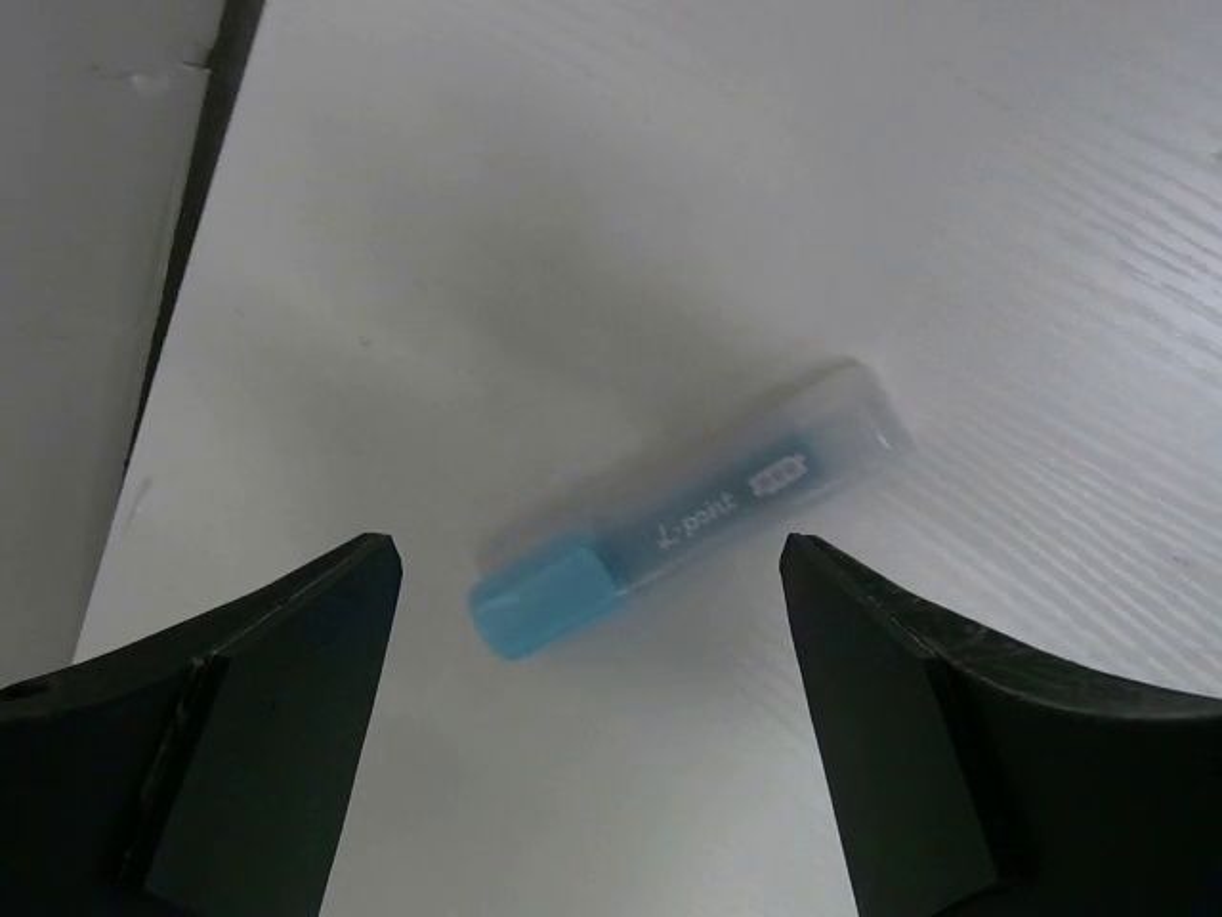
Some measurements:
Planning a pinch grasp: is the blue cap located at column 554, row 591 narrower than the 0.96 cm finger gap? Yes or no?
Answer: no
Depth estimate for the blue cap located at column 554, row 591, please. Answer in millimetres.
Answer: about 188 mm
